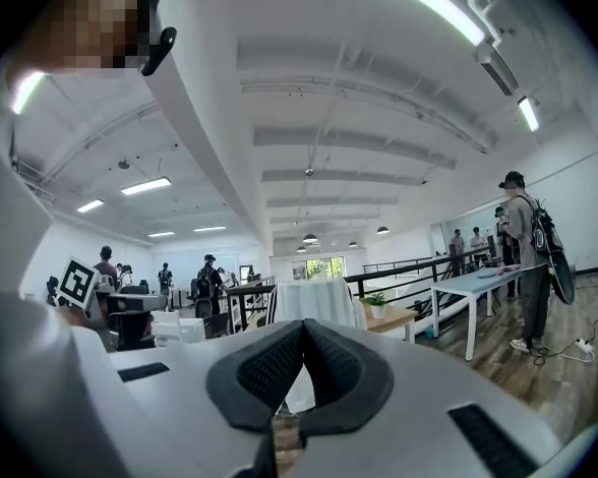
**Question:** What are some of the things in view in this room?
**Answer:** People, tables, a potted plant, a railing, ceiling lights, a backpack

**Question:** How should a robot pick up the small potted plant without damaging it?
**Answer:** Grip it gently by the pot rather than the leaves, keeping it upright.

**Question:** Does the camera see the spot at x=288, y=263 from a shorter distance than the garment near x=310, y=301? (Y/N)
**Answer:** N.

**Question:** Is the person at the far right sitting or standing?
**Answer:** The person at the far right is standing.

